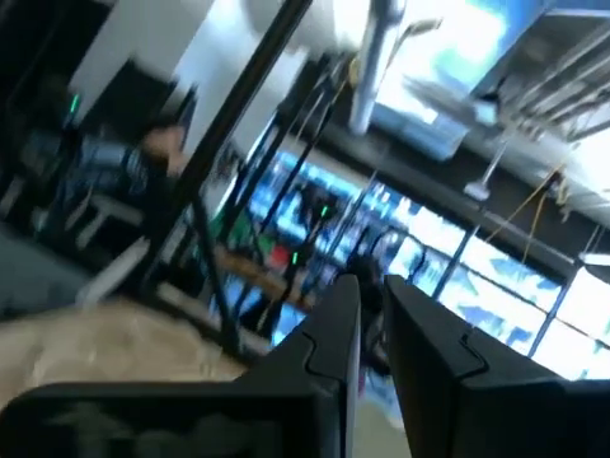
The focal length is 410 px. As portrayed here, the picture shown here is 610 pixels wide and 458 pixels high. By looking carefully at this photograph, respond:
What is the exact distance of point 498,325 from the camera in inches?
171.60

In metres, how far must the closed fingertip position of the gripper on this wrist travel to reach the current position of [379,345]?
0.530

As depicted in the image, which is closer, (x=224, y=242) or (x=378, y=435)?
(x=378, y=435)

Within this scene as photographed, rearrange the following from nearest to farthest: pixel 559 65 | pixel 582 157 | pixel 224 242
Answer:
pixel 224 242 < pixel 559 65 < pixel 582 157

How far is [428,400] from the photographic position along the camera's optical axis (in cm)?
7.7

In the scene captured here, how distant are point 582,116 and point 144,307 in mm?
3478

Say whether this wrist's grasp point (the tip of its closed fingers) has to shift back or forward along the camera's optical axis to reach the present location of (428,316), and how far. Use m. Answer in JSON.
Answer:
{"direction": "back", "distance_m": 0.027}

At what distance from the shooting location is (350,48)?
13.146 ft

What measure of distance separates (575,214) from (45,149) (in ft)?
16.150

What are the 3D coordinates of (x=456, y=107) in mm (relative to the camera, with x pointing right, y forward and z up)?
(1386, 3637, 1105)

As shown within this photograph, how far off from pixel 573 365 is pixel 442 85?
324.5 cm

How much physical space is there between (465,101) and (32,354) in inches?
145.91

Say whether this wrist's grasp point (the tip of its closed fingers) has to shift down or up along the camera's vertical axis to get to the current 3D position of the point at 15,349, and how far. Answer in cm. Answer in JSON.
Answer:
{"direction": "down", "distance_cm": 11.2}

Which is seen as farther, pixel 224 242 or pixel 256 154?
pixel 256 154

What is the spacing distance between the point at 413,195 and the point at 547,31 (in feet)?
7.111

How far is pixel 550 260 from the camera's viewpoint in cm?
429.4

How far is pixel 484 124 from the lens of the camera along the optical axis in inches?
144.74

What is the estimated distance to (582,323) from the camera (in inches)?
163.58

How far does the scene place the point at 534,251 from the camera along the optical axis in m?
4.321

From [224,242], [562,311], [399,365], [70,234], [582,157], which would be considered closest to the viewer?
[399,365]

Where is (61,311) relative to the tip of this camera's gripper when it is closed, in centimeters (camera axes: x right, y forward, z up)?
(-36.0, 50.1, -9.7)

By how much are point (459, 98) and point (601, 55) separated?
1163 mm

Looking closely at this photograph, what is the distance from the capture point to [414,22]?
2869 millimetres

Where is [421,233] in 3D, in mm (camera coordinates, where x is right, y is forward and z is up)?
(1294, 4477, -48)

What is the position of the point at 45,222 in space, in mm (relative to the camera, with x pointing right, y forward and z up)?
(-484, 815, 13)

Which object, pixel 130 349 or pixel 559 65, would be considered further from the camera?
pixel 559 65

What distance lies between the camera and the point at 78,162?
2.623 ft
